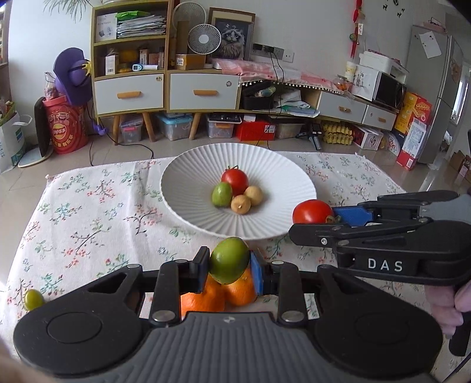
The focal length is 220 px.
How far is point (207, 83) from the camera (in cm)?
100.0
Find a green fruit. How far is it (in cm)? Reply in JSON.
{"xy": [221, 193], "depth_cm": 28.3}
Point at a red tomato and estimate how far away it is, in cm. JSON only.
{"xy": [235, 180], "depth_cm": 30.4}
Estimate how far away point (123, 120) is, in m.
1.056
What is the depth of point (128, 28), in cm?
69.5
